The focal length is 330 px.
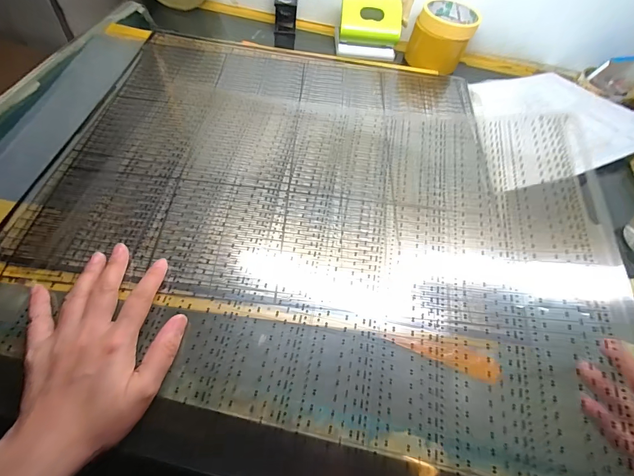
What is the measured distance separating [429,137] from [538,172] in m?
0.124

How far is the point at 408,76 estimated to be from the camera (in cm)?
54.9

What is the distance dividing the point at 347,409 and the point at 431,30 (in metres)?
0.564

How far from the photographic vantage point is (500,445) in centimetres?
25.1

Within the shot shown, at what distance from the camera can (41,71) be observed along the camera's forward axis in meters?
0.447

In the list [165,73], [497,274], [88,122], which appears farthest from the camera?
[165,73]

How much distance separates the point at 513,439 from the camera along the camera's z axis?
0.251 metres

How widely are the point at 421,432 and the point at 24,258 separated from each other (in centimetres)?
37.5

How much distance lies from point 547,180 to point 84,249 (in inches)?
18.73

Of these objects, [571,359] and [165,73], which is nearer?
[571,359]

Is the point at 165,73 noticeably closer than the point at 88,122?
No

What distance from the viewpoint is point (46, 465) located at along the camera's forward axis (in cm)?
19.0

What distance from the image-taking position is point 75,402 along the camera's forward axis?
8.37 inches

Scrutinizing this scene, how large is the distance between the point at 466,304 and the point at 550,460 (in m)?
0.122

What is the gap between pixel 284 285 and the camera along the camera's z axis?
306 mm

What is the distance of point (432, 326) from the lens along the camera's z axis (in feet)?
0.994

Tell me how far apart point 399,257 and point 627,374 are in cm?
18.8

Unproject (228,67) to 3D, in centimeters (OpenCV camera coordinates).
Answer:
(-13.6, -25.9, 49.9)

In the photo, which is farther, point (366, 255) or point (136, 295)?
point (366, 255)

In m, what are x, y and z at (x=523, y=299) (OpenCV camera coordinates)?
(0.183, 0.055, 0.302)

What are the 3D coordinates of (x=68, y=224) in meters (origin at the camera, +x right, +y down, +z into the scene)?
(-0.245, -0.013, 0.313)

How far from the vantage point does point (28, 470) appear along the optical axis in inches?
7.36

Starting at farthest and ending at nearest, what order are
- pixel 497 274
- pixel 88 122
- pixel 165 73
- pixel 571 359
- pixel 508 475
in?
pixel 165 73 → pixel 88 122 → pixel 497 274 → pixel 571 359 → pixel 508 475
